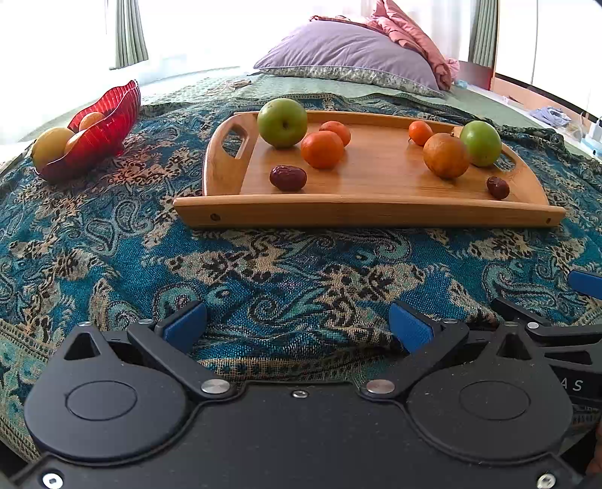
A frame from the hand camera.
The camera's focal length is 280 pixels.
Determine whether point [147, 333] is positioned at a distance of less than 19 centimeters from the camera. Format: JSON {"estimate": true}
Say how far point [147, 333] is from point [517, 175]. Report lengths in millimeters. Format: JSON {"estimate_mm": 368}
